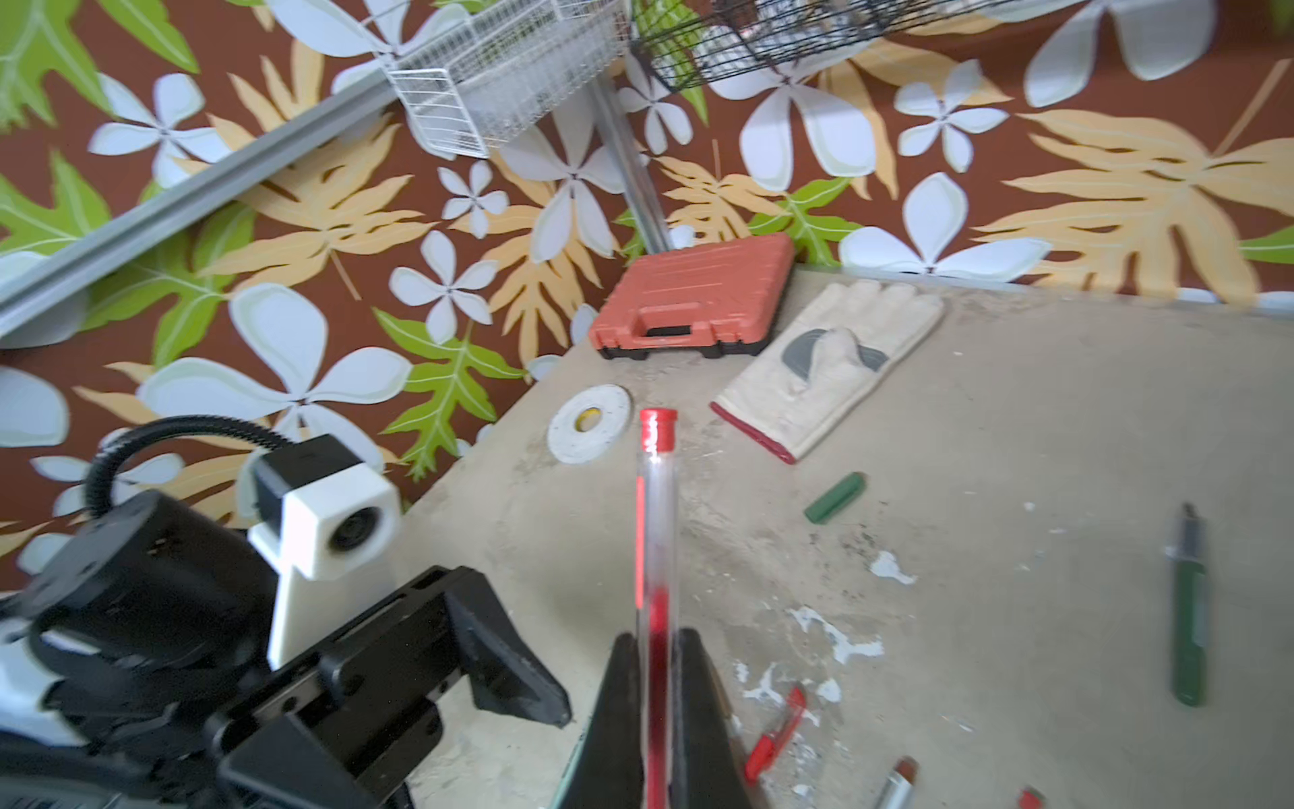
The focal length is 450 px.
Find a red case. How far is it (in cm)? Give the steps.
Position in the image: (698, 296)
Edges: (603, 307), (782, 292)
Size in the image = √((782 - 603)² + (307 - 292)²) = 180 px
True size ≈ 25.8 cm
Distance from the camera = focal length · true size / size in the image = 450 · 25.8 / 180 = 64.5 cm
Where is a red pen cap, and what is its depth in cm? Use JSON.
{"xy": [658, 416], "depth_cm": 9.2}
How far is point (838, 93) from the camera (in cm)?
50.2
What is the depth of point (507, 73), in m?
0.498
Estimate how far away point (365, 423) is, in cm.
63.0
